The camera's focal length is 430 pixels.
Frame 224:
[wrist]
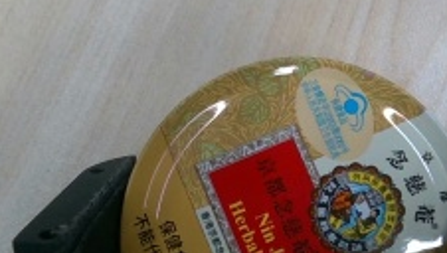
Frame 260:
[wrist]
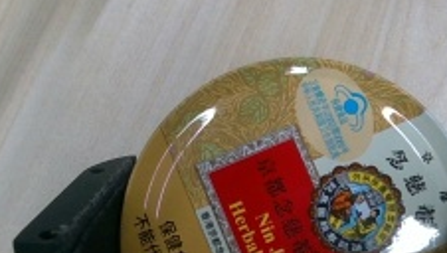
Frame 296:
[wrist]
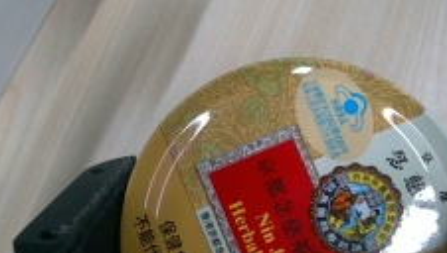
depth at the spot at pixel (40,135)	17.7cm.
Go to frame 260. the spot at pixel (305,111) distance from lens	7.9cm.
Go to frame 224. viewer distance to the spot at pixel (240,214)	7.4cm.
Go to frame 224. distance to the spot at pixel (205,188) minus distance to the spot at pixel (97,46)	-4.0cm.
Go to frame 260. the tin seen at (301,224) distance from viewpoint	7.5cm.
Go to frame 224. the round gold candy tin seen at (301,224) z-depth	7.3cm.
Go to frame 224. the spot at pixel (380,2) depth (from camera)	11.4cm.
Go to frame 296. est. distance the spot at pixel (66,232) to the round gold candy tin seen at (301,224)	3.9cm.
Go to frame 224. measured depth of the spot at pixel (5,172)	11.1cm.
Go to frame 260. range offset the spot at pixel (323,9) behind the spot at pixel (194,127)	7.0cm.
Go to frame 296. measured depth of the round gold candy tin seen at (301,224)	7.6cm.
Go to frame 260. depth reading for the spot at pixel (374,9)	14.9cm.
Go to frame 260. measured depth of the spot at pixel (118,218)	8.4cm.
